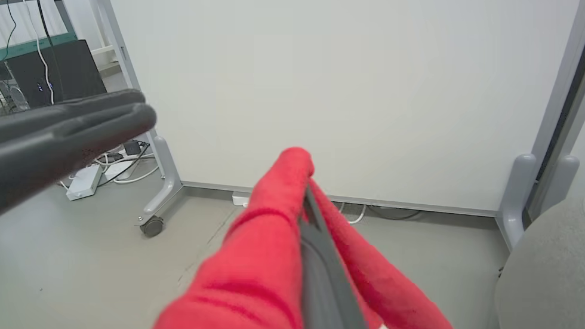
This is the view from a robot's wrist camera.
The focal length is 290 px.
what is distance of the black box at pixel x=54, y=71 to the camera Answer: Somewhere near 1.532 meters.
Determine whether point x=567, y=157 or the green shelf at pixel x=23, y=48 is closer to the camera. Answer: Should be point x=567, y=157.
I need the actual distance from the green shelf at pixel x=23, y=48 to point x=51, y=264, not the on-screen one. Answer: Best guess: 1.158 meters.
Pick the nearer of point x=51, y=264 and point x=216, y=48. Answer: The nearer one is point x=216, y=48.
